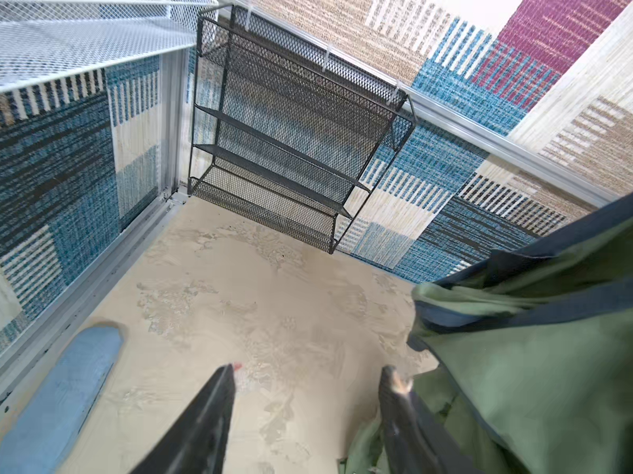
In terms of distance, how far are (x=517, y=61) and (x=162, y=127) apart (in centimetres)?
67.9

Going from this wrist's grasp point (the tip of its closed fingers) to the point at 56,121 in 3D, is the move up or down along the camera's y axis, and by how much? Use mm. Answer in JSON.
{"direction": "up", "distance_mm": 186}

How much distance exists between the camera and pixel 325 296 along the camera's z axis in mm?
604

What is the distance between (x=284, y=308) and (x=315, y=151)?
320mm

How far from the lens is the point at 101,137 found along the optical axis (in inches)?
15.87

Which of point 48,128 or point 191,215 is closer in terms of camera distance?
point 48,128

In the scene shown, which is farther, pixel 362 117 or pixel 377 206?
pixel 377 206

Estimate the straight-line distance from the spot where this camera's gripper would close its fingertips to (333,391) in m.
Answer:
0.43

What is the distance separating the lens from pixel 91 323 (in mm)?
392

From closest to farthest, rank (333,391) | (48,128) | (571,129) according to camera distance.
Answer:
(48,128) → (333,391) → (571,129)

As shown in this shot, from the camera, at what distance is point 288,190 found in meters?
0.64

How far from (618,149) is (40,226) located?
97.4cm

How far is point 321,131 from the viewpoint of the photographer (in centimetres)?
55.0

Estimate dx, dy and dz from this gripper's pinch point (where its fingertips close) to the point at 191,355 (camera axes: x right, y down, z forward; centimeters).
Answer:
(-19.4, 12.7, 32.4)

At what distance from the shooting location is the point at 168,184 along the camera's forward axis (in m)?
0.66

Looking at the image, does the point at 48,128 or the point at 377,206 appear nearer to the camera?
the point at 48,128

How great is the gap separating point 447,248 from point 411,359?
29.3 centimetres

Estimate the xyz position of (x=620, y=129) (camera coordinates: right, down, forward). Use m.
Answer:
(0.547, -0.181, 0.497)

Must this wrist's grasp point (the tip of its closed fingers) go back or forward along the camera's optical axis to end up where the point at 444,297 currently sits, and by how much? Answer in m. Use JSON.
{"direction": "forward", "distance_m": 0.149}

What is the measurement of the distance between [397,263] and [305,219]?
11.71 inches

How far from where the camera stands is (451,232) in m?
0.69

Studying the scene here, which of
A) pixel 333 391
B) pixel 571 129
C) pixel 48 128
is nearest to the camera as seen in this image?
pixel 48 128

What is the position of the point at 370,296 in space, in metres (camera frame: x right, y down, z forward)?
(0.131, 0.134, 0.661)

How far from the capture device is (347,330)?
22.40 inches

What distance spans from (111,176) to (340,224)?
500mm

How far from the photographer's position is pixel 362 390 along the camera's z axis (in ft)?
1.63

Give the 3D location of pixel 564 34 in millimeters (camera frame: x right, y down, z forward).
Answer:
(385, -294, 420)
